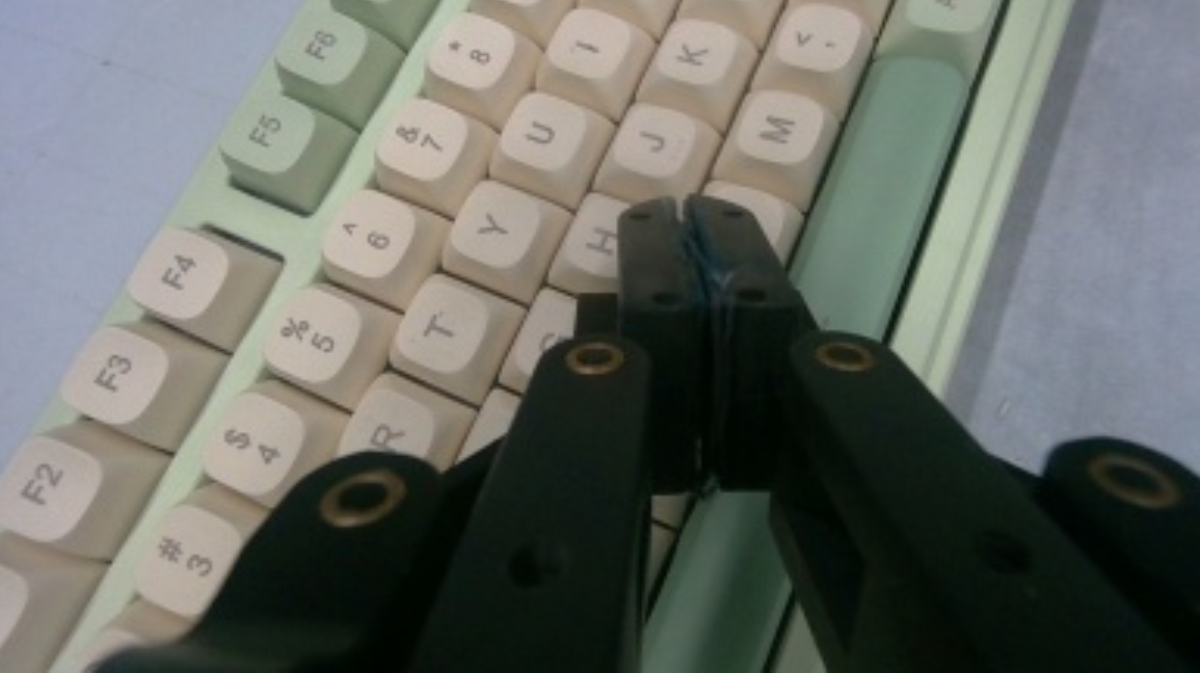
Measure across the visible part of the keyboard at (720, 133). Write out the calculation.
Physical size ≈ 17.7 cm
Edges: (88, 340), (1063, 22)
Size in the image = √((1063 - 88)² + (340 - 22)²) = 1026 px
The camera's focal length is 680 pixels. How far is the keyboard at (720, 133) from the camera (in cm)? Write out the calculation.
Distance from the camera = focal length × physical size / size in the image = 680 × 17.7 / 1026 = 11.7 cm
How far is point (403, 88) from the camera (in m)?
0.13
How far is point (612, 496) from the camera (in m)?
0.06
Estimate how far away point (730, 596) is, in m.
0.09
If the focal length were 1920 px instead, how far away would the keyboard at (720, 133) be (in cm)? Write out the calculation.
Distance from the camera = focal length × physical size / size in the image = 1920 × 17.7 / 1026 = 33.1 cm
